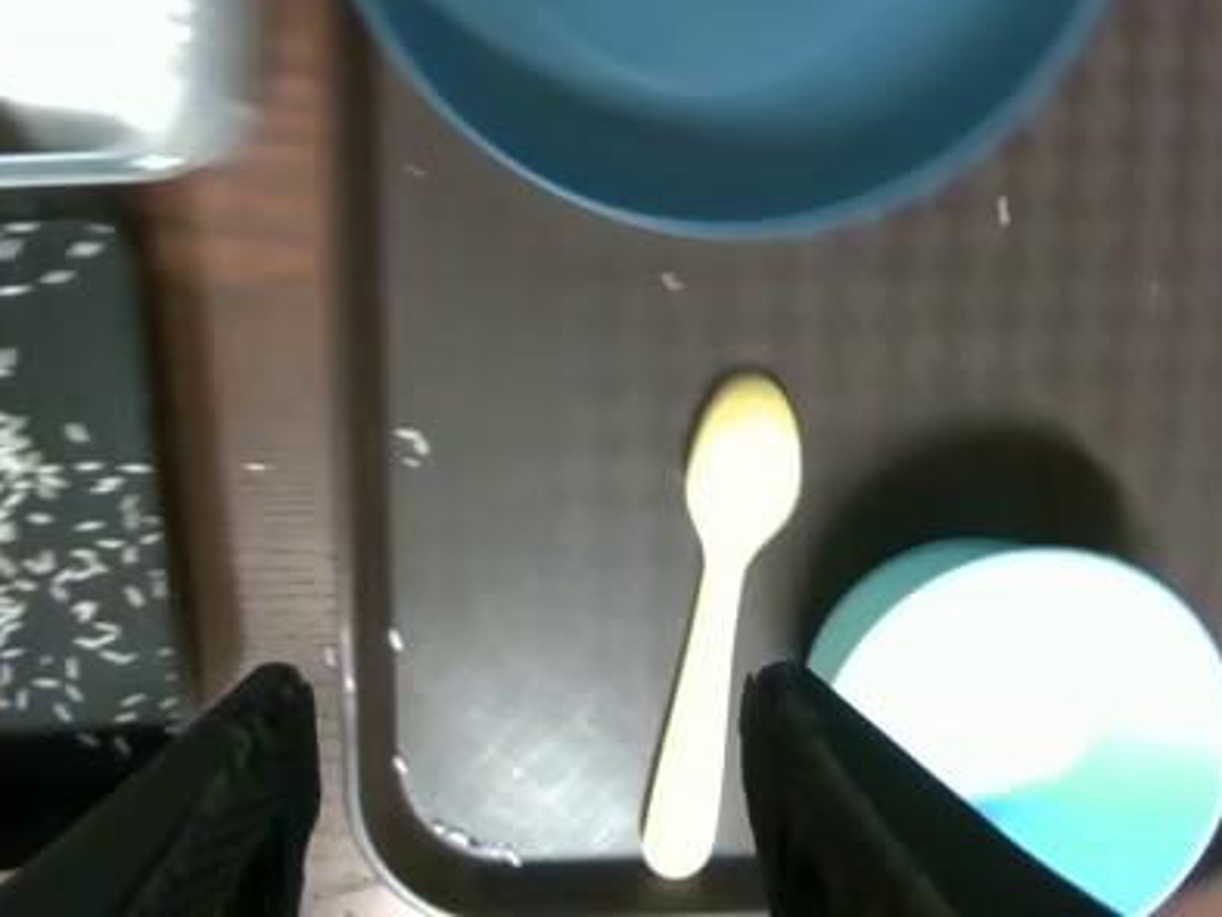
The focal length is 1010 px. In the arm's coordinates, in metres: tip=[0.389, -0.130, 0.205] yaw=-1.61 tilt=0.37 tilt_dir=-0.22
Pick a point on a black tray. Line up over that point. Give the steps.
Black tray: pixel (1049, 346)
Where the gripper would land: (469, 406)
Error right in the picture ≈ 0.177 m
Error up in the picture ≈ 0.019 m
Picture right, in the arm's axes = (cos(yaw), sin(yaw)) = (cos(-1.61), sin(-1.61)) = (-0.039, -0.999)
Picture up, in the arm's axes = (-sin(yaw), cos(yaw)) = (0.999, -0.039)
Move = error right × picture right + error up × picture up = 0.177 × (-0.039, -0.999) + 0.019 × (0.999, -0.039) = (0.012, -0.178) m
Goal = tip + move = (0.389, -0.130) + (0.012, -0.178) = (0.401, -0.308) m
Length of the move = √(0.012² + (-0.178)²) = 0.178 m
Lined up already (within 0.02 m)? 0.178 ≥ 0.02, so no
